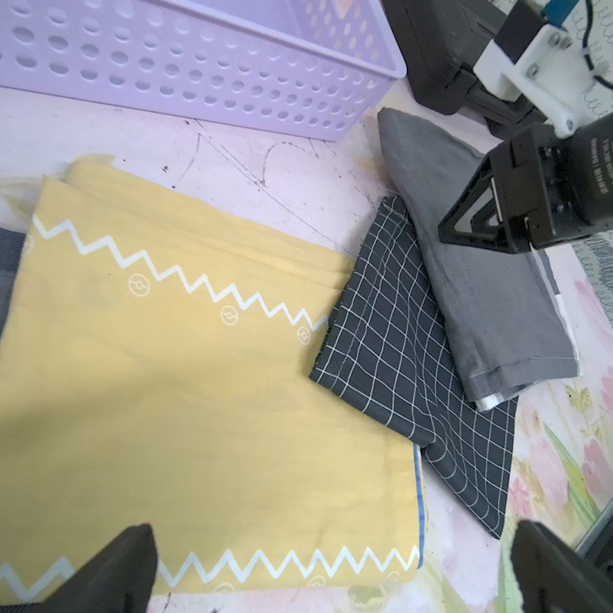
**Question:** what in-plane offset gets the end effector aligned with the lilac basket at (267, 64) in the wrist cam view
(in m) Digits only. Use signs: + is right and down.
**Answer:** [-0.045, -0.122]

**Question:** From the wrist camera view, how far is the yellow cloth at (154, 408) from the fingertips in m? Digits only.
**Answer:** 0.132

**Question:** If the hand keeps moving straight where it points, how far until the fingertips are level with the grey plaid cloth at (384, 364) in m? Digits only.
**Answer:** 0.167

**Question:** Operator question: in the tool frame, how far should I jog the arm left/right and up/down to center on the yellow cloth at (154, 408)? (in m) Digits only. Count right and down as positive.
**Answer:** [-0.090, +0.030]

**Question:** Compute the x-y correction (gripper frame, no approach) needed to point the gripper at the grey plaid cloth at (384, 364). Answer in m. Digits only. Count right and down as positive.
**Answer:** [+0.035, +0.052]

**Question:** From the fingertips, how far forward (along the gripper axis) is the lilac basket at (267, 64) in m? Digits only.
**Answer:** 0.242

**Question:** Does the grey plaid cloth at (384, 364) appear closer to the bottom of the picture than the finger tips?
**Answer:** no

